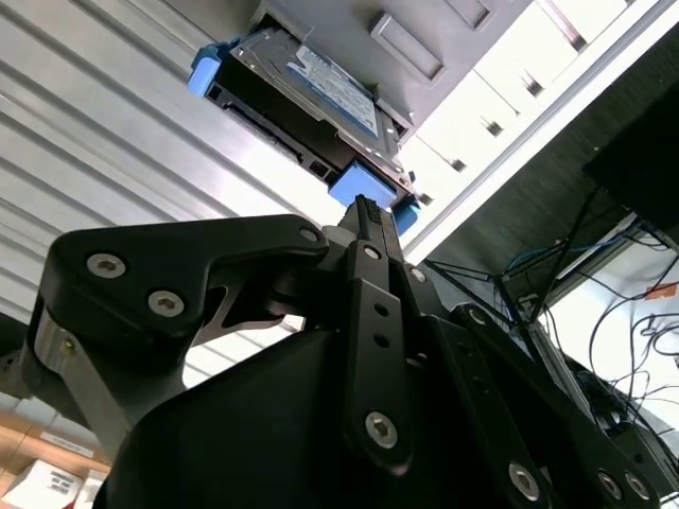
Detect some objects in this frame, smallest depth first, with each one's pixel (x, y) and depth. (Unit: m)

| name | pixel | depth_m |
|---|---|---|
| cardboard box | [22, 442] | 0.758 |
| white box | [41, 485] | 0.760 |

